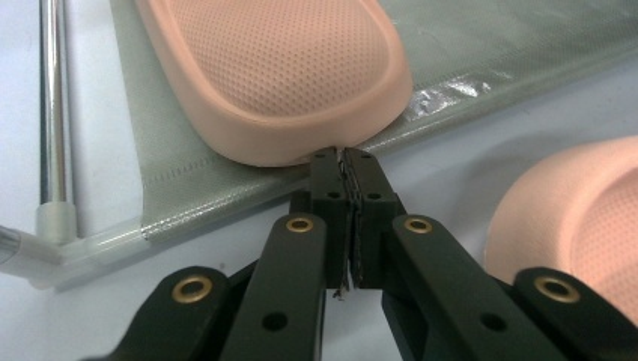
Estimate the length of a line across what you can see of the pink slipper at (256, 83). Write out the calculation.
True size ≈ 9.3 cm
Edge pixels: (170, 83), (411, 83)
Size in pixels = 411 − 170 = 241 px
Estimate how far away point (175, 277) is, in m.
0.06
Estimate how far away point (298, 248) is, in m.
0.07
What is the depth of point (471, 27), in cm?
16.0
